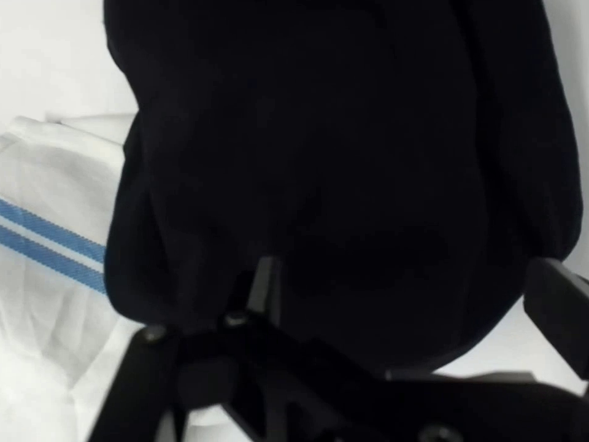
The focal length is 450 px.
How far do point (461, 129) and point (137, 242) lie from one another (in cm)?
14.1

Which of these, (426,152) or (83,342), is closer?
(426,152)

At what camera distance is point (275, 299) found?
0.428 feet

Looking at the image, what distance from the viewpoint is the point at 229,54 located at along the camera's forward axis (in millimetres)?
162

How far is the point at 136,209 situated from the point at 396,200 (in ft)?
0.379

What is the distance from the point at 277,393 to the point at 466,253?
10.6cm

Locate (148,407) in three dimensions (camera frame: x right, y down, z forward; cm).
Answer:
(-2.7, 3.5, 8.6)

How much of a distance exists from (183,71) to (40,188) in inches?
6.48

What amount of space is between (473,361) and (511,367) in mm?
19

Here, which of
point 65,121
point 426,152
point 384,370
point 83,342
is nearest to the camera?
point 426,152

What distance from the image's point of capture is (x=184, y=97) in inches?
6.81

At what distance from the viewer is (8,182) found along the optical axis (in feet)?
0.930

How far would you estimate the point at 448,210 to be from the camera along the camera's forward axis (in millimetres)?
166

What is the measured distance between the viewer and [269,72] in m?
0.159

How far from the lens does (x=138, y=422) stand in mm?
82

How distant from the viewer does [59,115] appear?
1.040 feet

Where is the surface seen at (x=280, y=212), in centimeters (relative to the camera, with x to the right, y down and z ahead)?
(-0.5, -0.3, 17.1)

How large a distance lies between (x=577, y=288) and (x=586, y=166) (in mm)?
103

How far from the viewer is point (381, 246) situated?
0.171 m

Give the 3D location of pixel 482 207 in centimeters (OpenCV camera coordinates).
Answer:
(7.2, -0.5, 16.9)

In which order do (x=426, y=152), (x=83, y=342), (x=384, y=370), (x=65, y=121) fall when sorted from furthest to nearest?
(x=65, y=121)
(x=83, y=342)
(x=384, y=370)
(x=426, y=152)

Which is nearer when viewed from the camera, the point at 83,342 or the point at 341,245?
the point at 341,245

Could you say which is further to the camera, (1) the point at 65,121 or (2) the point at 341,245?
(1) the point at 65,121
